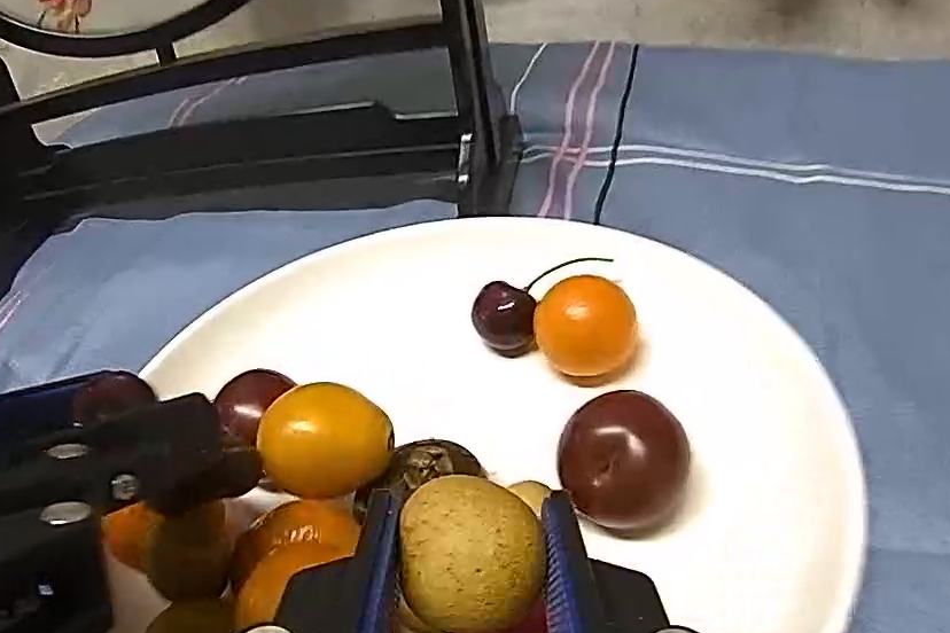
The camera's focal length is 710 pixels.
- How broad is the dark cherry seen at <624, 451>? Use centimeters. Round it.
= 4
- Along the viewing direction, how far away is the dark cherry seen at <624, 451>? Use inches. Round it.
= 8
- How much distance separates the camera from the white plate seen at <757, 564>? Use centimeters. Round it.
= 19
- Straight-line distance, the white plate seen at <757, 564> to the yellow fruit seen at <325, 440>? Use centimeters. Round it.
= 13
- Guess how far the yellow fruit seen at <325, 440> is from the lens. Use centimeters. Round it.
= 20
